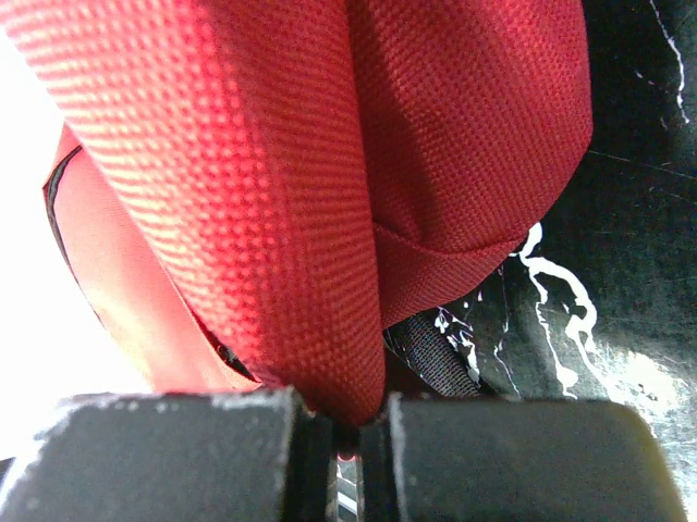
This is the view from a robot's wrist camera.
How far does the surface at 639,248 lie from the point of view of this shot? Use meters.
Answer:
0.11 meters.
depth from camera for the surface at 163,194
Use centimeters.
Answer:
7 centimeters.
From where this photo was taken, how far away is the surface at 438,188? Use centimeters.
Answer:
10 centimeters.
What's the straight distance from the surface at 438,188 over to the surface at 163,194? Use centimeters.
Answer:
6 centimeters.
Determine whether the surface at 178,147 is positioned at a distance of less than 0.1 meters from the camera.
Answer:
Yes.
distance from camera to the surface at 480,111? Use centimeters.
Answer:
9 centimeters.
